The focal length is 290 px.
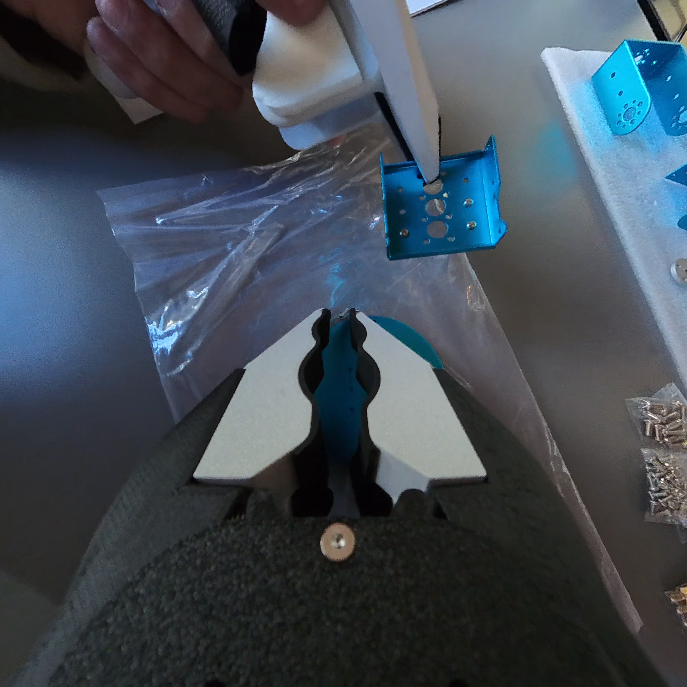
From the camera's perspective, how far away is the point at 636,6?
0.278 m

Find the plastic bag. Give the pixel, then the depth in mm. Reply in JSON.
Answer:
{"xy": [238, 238], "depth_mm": 157}

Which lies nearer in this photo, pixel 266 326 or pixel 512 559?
pixel 512 559

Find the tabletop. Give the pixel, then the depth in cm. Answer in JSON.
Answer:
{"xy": [74, 334], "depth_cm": 13.3}

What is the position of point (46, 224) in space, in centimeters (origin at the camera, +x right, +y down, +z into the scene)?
(-14.5, -5.8, 14.1)

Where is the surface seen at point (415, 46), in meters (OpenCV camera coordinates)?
(0.025, -0.102, 0.099)

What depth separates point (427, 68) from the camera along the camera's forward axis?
0.211m

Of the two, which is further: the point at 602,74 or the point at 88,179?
the point at 602,74

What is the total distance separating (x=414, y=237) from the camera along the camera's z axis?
120mm

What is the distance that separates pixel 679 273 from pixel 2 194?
15.77 inches

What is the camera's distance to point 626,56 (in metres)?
0.209

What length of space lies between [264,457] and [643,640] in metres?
0.224

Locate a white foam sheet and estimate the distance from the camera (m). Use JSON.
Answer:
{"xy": [628, 190], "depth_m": 0.213}

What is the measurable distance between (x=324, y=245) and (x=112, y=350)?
0.385ft

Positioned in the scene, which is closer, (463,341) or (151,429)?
(151,429)

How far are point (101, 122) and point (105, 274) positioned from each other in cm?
9.0

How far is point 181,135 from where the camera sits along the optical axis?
165mm

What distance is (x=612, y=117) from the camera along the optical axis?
22.2 centimetres

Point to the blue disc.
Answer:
(405,338)

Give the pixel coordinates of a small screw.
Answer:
[345, 313]

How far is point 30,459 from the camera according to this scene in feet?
0.391

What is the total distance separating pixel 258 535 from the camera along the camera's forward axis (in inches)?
1.98
